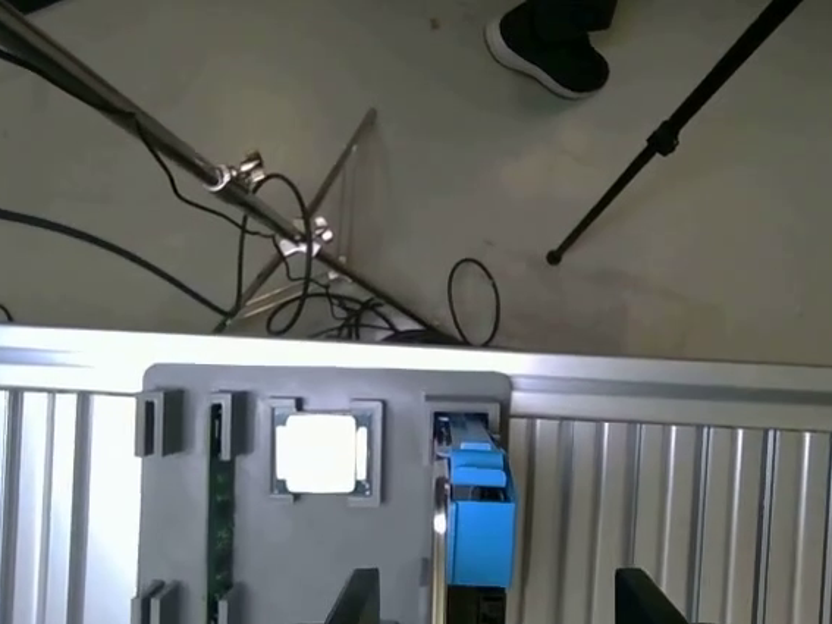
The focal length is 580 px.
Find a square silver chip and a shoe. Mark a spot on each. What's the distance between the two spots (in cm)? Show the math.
Square silver chip: pixel (320, 451), depth ≈ 31.3 cm
Shoe: pixel (552, 41), depth ≈ 113.7 cm
Gap across the image ≈ 73.1 cm
Depth gap = 113.7 − 31.3 = 82.4 cm
Distance = √(gap across the image² + depth gap²) = √(73.1² + 82.4²) = 110.2 cm
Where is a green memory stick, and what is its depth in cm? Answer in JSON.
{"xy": [217, 507], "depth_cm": 31.2}
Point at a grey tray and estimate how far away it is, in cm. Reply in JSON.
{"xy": [276, 573], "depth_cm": 32.7}
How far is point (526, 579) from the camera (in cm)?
33.5
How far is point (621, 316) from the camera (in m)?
1.171
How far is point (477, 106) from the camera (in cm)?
117.6
